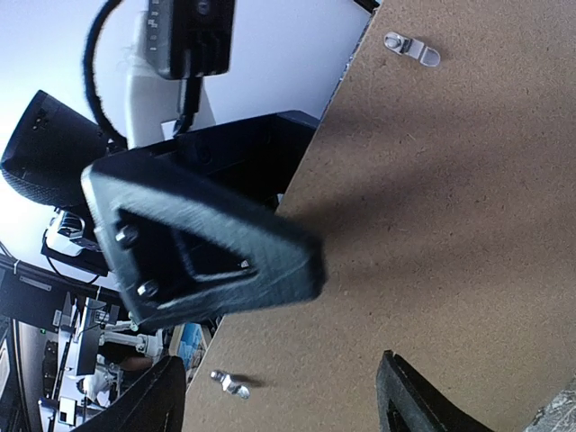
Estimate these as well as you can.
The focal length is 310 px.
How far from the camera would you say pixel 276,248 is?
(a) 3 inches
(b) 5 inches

(a) 3 inches

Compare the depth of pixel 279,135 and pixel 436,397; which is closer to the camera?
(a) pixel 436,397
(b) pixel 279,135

(a) pixel 436,397

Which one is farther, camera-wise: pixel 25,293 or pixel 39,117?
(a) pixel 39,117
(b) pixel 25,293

(b) pixel 25,293

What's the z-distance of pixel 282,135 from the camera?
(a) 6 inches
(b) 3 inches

(a) 6 inches

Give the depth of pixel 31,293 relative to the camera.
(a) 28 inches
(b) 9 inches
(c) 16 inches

(a) 28 inches

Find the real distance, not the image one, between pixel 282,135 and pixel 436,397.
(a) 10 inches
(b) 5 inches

(b) 5 inches

